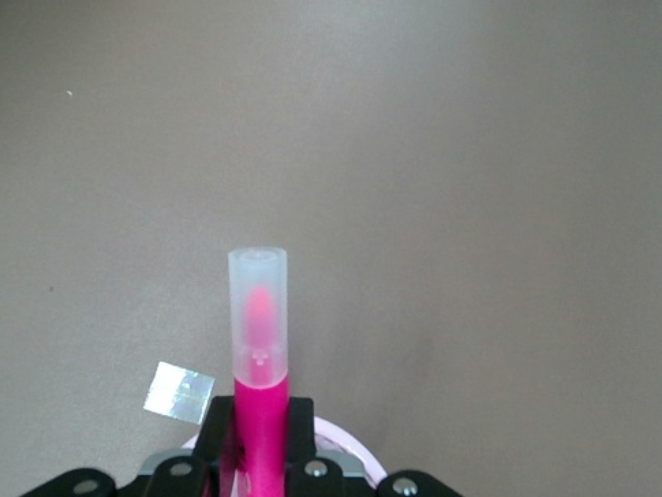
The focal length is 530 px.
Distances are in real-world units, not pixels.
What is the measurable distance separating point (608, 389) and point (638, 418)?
0.021 meters

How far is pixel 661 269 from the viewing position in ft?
1.150

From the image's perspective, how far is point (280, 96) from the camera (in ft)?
1.123

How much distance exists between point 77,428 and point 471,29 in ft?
1.218

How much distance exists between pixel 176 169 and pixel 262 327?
195 millimetres

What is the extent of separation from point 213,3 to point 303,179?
151 mm

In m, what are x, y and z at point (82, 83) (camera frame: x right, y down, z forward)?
(-0.156, -0.103, 0.316)

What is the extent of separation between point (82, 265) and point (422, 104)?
240mm

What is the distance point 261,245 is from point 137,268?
70mm

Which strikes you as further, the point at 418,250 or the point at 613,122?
the point at 613,122

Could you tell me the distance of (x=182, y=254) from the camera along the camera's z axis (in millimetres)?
290

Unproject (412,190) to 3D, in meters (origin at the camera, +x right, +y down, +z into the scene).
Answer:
(0.051, -0.037, 0.335)

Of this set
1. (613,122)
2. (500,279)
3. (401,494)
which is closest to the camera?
(401,494)

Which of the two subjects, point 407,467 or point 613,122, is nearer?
point 407,467

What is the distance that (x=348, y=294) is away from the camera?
0.301 metres

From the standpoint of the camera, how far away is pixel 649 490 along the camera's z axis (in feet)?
0.969

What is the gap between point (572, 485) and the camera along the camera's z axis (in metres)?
0.288

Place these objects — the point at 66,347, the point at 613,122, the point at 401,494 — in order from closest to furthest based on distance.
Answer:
the point at 401,494, the point at 66,347, the point at 613,122

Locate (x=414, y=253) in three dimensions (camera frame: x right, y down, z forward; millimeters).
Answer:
(49, 3, 319)

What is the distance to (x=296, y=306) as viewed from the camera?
293 mm

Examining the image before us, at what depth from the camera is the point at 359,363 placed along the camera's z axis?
288 millimetres

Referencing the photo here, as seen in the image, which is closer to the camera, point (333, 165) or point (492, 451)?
point (492, 451)

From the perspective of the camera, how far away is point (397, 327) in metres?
0.300
